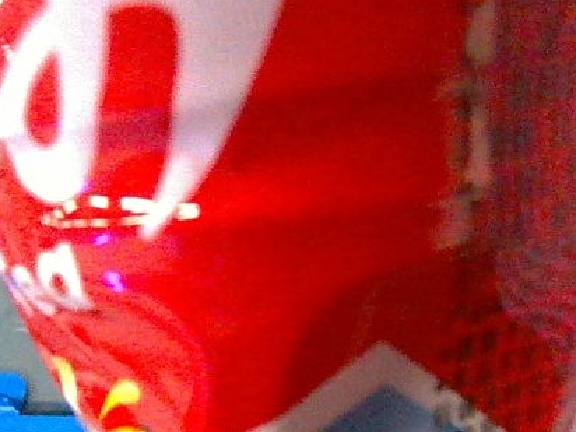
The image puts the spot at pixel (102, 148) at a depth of 5.1 centimeters.
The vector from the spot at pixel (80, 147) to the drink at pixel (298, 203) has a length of 2.0 centimeters.
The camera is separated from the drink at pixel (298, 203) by 5.1 centimeters.
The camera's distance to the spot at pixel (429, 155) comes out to 5.2 centimeters.
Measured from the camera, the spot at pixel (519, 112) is 5.4 centimeters away.
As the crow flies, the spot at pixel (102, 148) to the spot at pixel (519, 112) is 3.9 centimeters.
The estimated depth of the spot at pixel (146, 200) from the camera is 5.1 centimeters.
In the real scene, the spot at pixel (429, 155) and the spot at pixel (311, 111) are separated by 1.2 centimeters, point to point.
